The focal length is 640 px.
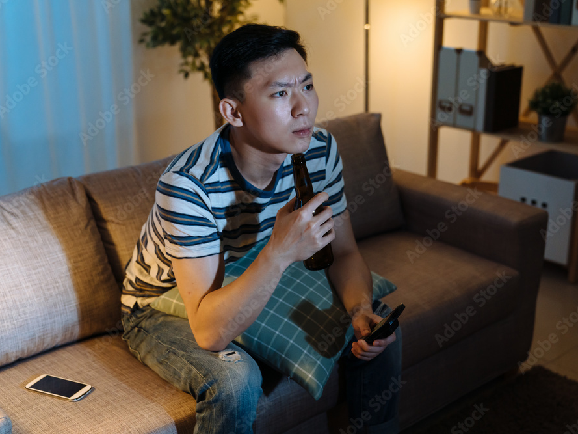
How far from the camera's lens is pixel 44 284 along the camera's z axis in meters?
1.59

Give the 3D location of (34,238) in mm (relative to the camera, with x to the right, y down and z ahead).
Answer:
(-640, 54, 1610)

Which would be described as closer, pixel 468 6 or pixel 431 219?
pixel 431 219

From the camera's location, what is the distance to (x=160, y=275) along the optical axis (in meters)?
1.55

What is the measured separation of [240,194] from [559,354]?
4.69 feet

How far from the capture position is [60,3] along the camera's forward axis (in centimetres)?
271

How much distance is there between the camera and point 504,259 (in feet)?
6.81

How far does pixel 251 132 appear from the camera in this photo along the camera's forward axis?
1411mm

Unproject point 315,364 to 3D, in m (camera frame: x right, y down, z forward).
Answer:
(0.06, 0.33, 1.43)

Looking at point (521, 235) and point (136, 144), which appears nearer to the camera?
point (521, 235)

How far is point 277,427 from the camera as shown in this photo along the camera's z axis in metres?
1.50

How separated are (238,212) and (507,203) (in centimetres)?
107

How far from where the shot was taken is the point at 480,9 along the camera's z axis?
2.92 metres

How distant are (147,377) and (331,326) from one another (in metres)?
0.45

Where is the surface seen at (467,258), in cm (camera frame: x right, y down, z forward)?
(59, 14, 211)

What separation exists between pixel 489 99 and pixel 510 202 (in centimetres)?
88

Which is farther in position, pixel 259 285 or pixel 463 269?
pixel 463 269

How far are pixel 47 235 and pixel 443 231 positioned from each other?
4.29 ft

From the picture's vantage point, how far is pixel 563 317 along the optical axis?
2498mm

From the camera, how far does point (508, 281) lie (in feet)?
6.55

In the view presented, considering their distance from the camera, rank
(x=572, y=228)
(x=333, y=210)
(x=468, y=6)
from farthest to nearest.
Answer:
(x=468, y=6) → (x=572, y=228) → (x=333, y=210)

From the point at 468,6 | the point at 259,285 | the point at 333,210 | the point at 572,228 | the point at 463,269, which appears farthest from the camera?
the point at 468,6

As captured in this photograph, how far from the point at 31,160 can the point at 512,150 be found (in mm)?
2461
